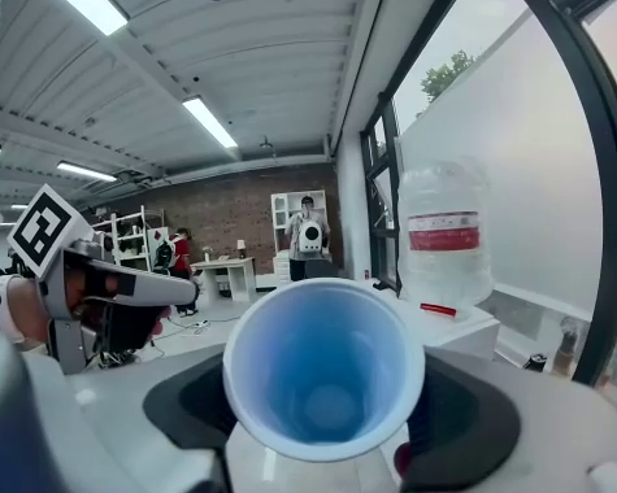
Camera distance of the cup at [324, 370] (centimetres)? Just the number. 10.7
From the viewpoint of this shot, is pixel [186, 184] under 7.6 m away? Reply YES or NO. YES.
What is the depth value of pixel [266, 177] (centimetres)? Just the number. 373.9
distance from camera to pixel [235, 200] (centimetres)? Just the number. 378.8
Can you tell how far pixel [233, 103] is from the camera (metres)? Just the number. 2.112
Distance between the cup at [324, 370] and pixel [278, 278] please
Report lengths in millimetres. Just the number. 3267
